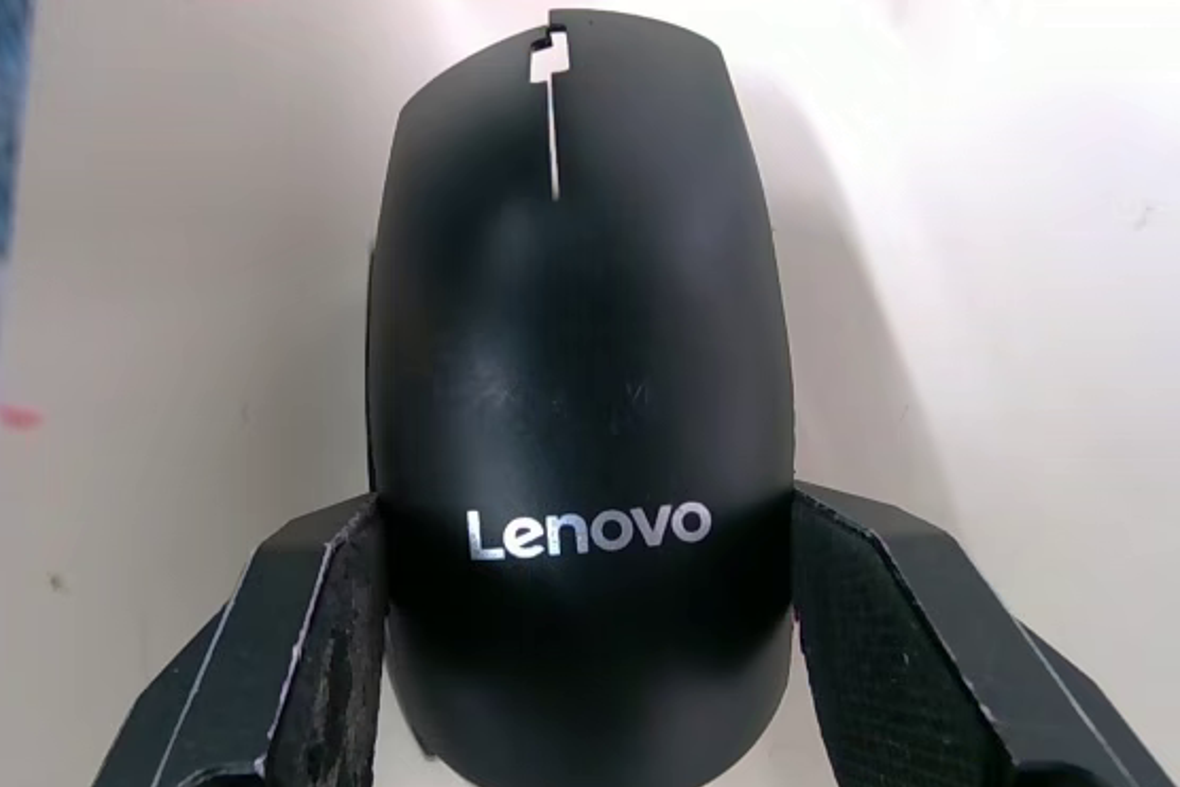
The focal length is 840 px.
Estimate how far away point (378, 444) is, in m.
0.104
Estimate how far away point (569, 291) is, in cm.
9.5
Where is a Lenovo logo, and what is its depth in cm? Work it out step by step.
Position in the image: (527, 537)
Endpoints: (470, 536), (709, 525)
Apparent size = sqrt((709 - 470)^2 + (536 - 525)^2) = 239 px
Real size: about 2.6 cm
Distance = focal length * real size / apparent size = 840 * 2.6 / 239 = 9.1 cm
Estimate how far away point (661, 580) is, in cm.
8.8
